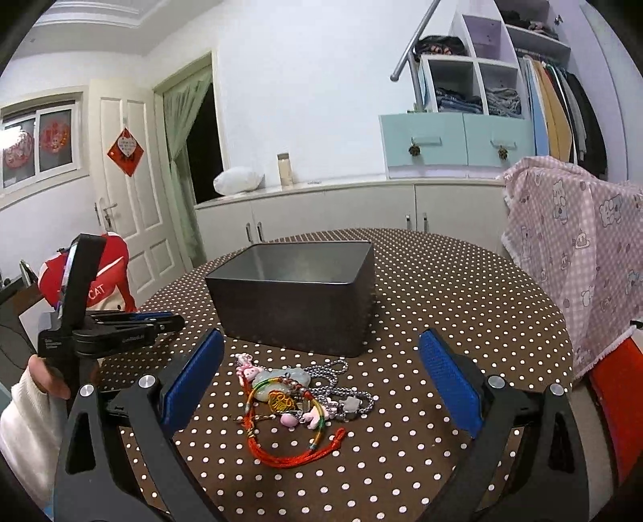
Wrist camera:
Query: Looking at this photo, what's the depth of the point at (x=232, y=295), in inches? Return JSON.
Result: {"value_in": 8.1}
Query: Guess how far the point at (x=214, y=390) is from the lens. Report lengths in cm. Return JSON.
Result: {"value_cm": 16.5}
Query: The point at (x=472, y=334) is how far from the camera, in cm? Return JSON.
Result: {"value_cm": 18.1}
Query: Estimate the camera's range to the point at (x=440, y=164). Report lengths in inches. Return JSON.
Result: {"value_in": 36.3}
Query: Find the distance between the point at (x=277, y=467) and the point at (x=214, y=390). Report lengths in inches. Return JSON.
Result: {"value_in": 3.4}
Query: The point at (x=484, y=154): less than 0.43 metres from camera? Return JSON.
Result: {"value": false}
